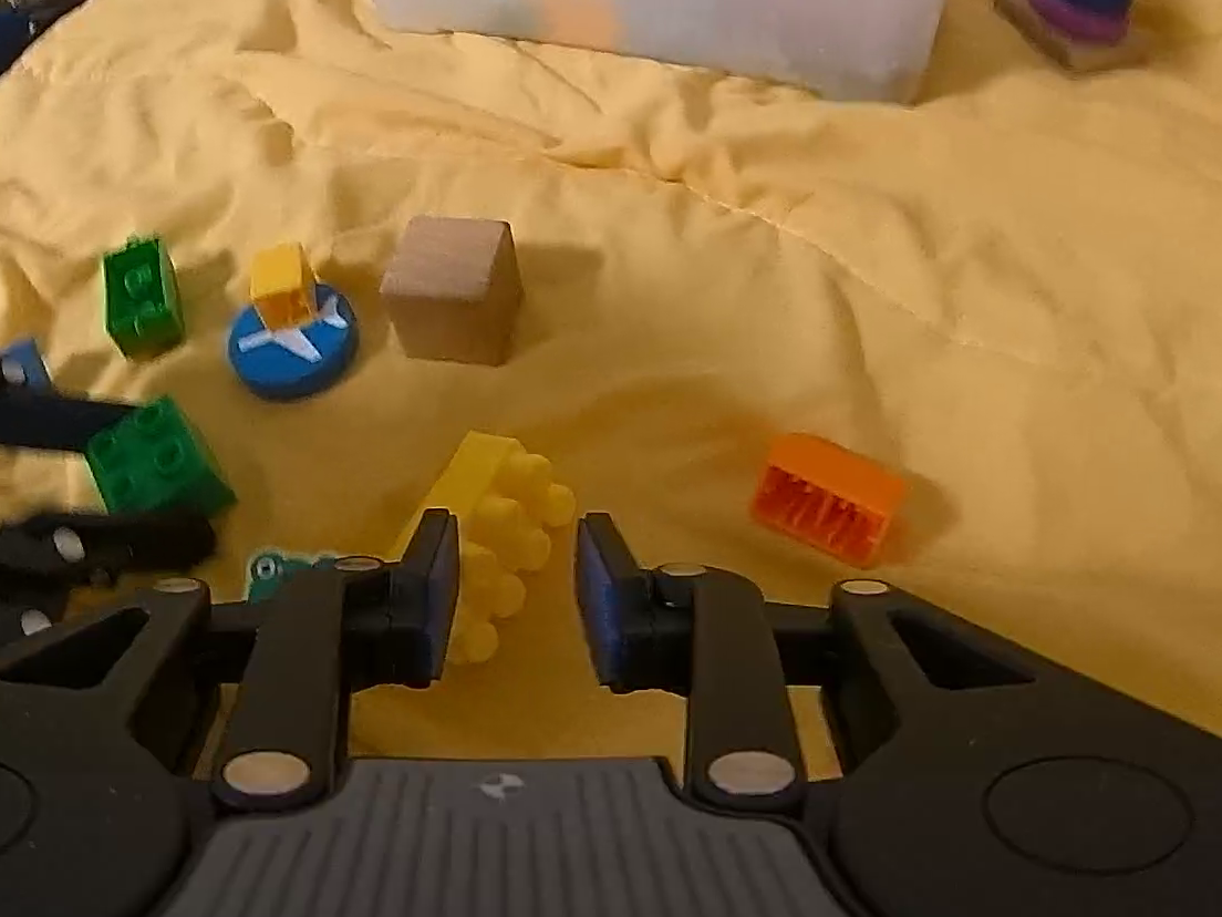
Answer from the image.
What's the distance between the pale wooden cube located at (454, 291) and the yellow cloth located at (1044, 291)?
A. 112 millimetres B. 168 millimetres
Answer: B.
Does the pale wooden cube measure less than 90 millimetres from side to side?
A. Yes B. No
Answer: A.
